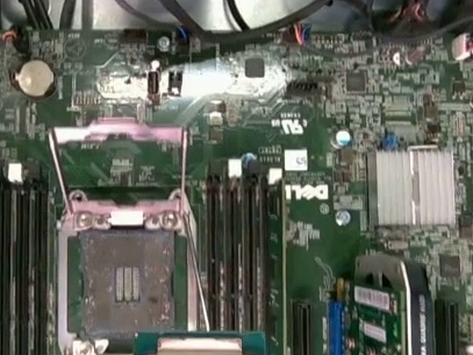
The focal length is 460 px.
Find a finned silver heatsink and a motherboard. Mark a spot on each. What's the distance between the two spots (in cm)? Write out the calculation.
Finned silver heatsink: pixel (413, 180), depth ≈ 25.0 cm
Motherboard: pixel (315, 196), depth ≈ 26.1 cm
Offset in the image plane ≈ 5.1 cm
Depth offset = 26.1 - 25.0 = 1.1 cm
Distance = sqrt(offset in the image plane^2 + depth offset^2) = sqrt(5.1^2 + 1.1^2) = 5.2 cm
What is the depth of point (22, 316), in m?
0.250
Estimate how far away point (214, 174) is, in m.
0.245
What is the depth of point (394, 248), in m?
0.257
